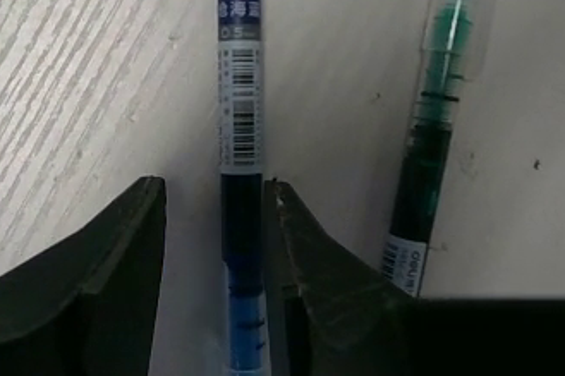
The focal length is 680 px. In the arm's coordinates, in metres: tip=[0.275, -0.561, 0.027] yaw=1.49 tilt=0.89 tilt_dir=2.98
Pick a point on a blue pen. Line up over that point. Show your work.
Blue pen: pixel (241, 95)
Going straight down, the gripper lands at: (209, 190)
Gap right in the picture: about 0.007 m
Gap up in the picture: about 0.022 m
Picture right, in the arm's axes = (cos(yaw), sin(yaw)) = (cos(1.49), sin(1.49)) = (0.081, 0.997)
Picture up, in the arm's axes = (-sin(yaw), cos(yaw)) = (-0.997, 0.081)
Move = gap right * picture right + gap up * picture up = 0.007 * (0.081, 0.997) + 0.022 * (-0.997, 0.081) = (-0.021, 0.009) m
New position = tip + move = (0.275, -0.561) + (-0.021, 0.009) = (0.254, -0.552) m
Distance to move = sqrt((-0.021)^2 + 0.009^2) = 0.023 m
Already lined up (within 0.02 m)? 0.023 >= 0.02, so no
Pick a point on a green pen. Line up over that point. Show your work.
Green pen: pixel (438, 112)
Going straight down, the gripper lands at: (209, 190)
Gap right in the picture: about 0.052 m
Gap up in the picture: about 0.018 m
Picture right, in the arm's axes = (cos(yaw), sin(yaw)) = (cos(1.49), sin(1.49)) = (0.081, 0.997)
Picture up, in the arm's axes = (-sin(yaw), cos(yaw)) = (-0.997, 0.081)
Move = gap right * picture right + gap up * picture up = 0.052 * (0.081, 0.997) + 0.018 * (-0.997, 0.081) = (-0.014, 0.053) m
New position = tip + move = (0.275, -0.561) + (-0.014, 0.053) = (0.261, -0.508) m
Distance to move = sqrt((-0.014)^2 + 0.053^2) = 0.055 m
Already lined up (within 0.02 m)? 0.055 >= 0.02, so no
